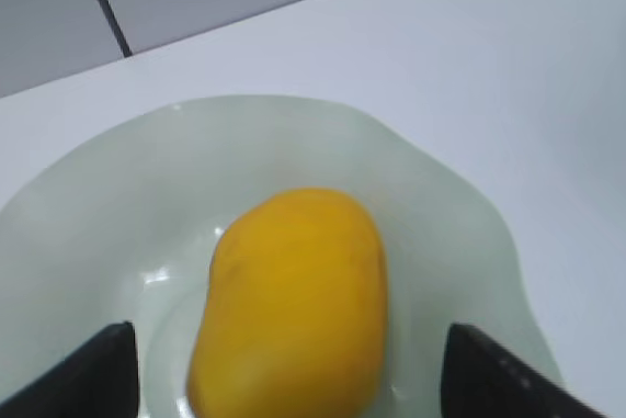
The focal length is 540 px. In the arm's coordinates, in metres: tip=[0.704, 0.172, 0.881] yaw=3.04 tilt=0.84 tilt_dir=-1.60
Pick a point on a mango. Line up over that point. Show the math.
Mango: pixel (292, 316)
Spot straight below the gripper: (299, 413)
Error right in the image ≈ -0.002 m
Error up in the image ≈ 0.028 m
Image right, in the arm's axes = (cos(yaw), sin(yaw)) = (cos(3.04), sin(3.04)) = (-0.995, 0.101)
Image up, in the arm's axes = (-sin(yaw), cos(yaw)) = (-0.101, -0.995)
Move = error right · image right + error up · image up = -0.002 · (-0.995, 0.101) + 0.028 · (-0.101, -0.995) = (-0.001, -0.028) m
Goal = tip + move = (0.704, 0.172) + (-0.001, -0.028) = (0.703, 0.144) m
Distance to move = √((-0.001)² + (-0.028)²) = 0.028 m
Lined up before the move (within 0.02 m)? 0.028 ≥ 0.02, so no
